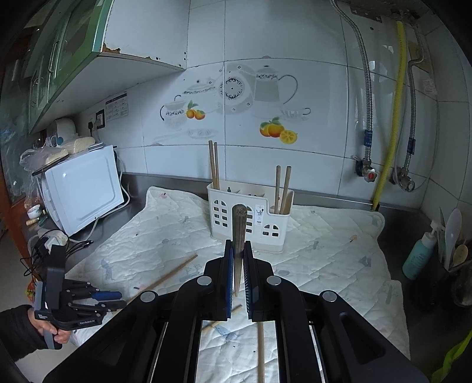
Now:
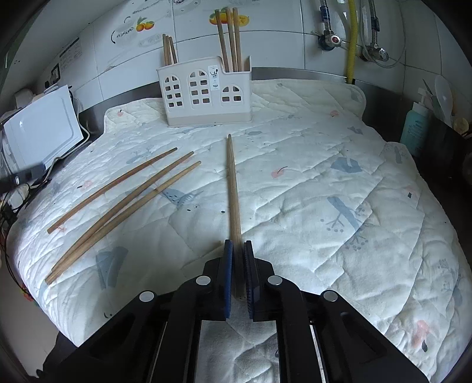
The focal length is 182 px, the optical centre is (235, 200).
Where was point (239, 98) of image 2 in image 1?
[276, 234]
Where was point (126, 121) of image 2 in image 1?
[169, 206]
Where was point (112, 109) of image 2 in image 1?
[156, 188]
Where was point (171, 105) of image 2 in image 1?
[217, 222]
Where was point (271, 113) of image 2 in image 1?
[300, 238]
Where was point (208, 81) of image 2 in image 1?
[253, 216]
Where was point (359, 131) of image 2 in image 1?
[369, 262]
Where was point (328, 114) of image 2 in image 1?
[348, 239]
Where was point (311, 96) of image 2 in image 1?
[337, 223]
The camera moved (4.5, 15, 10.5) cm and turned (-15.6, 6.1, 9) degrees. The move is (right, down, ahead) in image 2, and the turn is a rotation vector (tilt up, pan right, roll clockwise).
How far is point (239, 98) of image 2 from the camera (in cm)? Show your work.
Match in image 1: (276, 234)
Lens distortion: too large to triangulate
Estimated depth: about 31.0 cm
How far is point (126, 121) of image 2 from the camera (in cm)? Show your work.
Match in image 1: (169, 206)
Lens distortion: too large to triangulate
Estimated depth: about 45.8 cm
